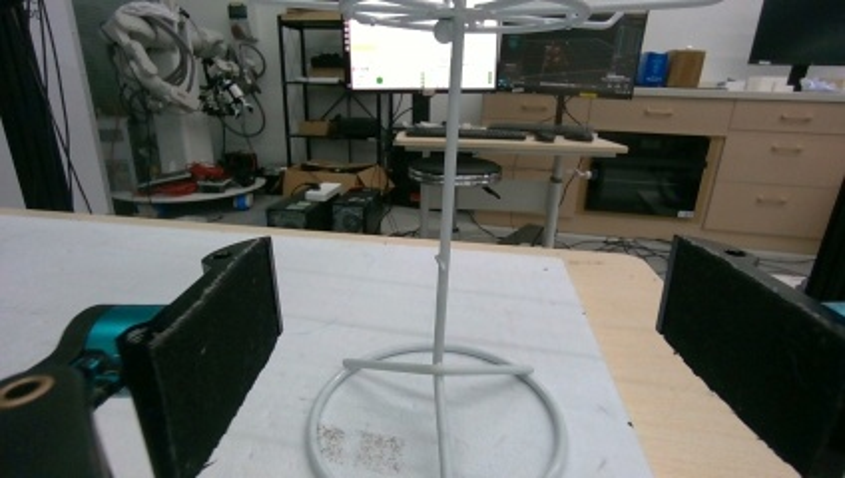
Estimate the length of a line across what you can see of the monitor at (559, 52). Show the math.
Physical size ~ 52.8 cm
Opposite edges: (500, 50), (637, 56)
Size in pixels = sqrt((637 - 500)**2 + (56 - 50)**2) = 137 px
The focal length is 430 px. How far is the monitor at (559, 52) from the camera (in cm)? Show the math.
Depth = focal length * physical size / size in pixels = 430 * 52.8 / 137 = 165.7 cm
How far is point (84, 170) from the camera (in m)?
1.851
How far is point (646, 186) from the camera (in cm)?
250.5
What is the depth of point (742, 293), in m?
0.077
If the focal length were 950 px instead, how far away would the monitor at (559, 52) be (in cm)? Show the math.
Depth = focal length * physical size / size in pixels = 950 * 52.8 / 137 = 366.1 cm
